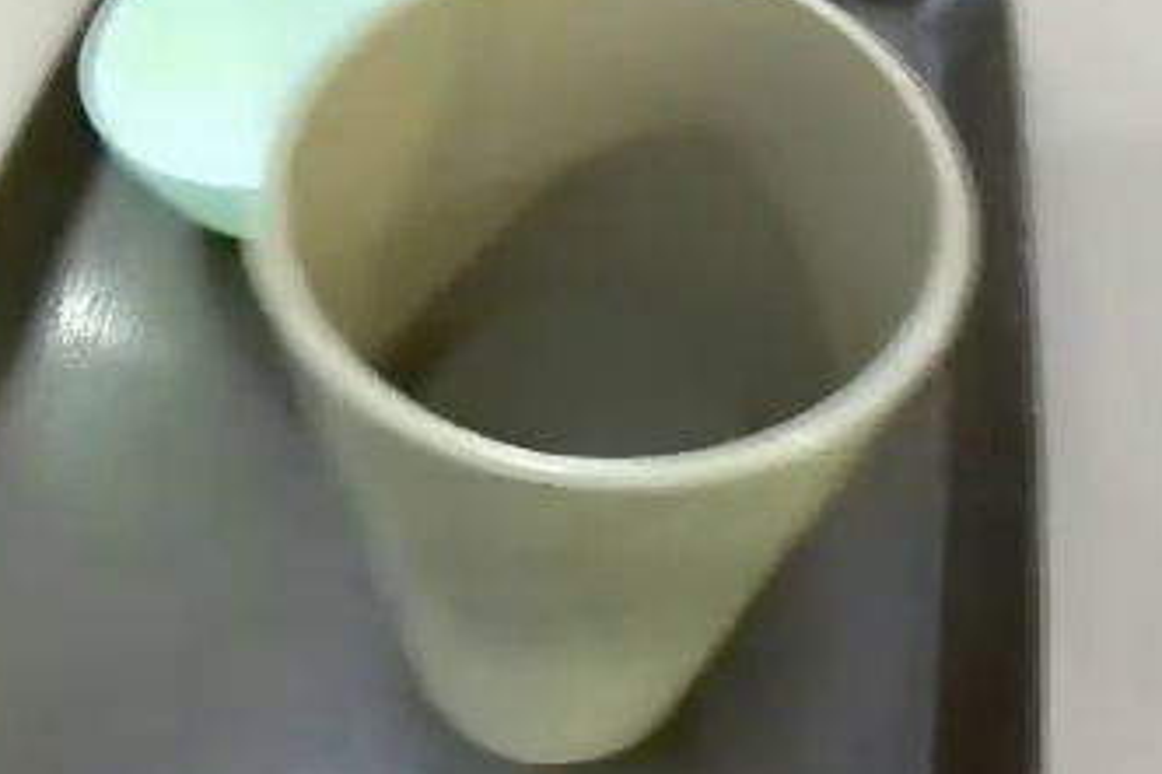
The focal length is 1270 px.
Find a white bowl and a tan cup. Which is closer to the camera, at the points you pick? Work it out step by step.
White bowl: at (197, 54), depth ≈ 34.1 cm
Tan cup: at (617, 253), depth ≈ 22.6 cm
Compare the depths: 22.6 < 34.1
Answer: tan cup
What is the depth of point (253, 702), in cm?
28.0
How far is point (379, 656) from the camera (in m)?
0.288
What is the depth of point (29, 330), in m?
0.321
